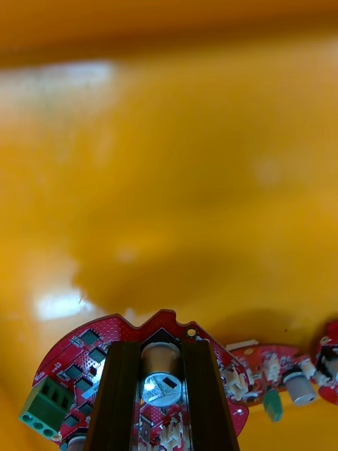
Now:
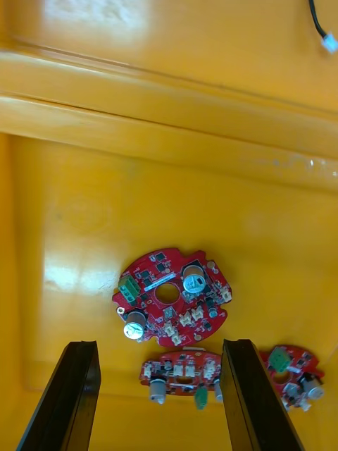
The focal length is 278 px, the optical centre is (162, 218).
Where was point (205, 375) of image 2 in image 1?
[268, 377]
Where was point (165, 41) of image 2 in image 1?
out of view
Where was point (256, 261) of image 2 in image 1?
[290, 190]
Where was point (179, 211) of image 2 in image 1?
[145, 147]
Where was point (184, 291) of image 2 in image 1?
moved
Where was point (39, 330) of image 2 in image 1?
[26, 381]
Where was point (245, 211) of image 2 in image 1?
[248, 114]
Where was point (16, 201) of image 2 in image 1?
out of view
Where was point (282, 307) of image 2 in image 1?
out of view
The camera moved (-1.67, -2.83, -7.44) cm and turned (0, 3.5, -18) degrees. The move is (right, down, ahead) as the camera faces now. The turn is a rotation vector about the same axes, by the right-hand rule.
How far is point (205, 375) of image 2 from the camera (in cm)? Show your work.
Match in image 1: (268, 377)
Lens distortion: small
With the camera's turn undone = (268, 377) rotated by (0, -3.5, 18) degrees = (196, 397)
Shift in y = 397 - 375 = 22 px
Pixels from centre = 397 - 218 = 179 px
Depth = (focal length * move down - pixels from centre * move ahead) / shift = (278 * (-2.83) - 179 * (-7.44)) / 22 = (-786.74 - (-1331.76)) / 22 = 545.02 / 22 = 24.8 cm
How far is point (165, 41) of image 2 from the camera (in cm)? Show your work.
Match in image 1: out of view, so can't triangulate
Depth ≈ 15.3 cm
